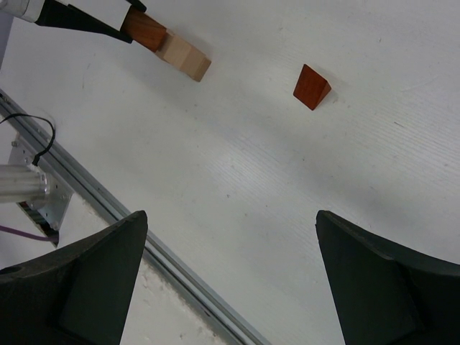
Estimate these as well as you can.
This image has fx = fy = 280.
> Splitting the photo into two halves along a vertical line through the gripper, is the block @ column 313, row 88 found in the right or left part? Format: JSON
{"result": "right"}
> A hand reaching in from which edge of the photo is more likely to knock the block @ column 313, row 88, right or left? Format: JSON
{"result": "right"}
